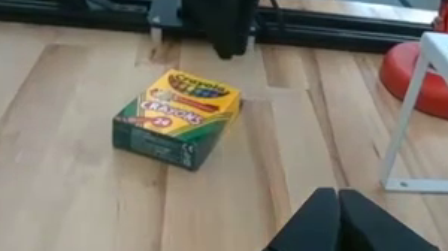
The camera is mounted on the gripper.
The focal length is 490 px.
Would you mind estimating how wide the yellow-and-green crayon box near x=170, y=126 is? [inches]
That'd be about 3 in.
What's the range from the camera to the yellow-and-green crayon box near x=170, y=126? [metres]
Somewhere near 0.38 m.
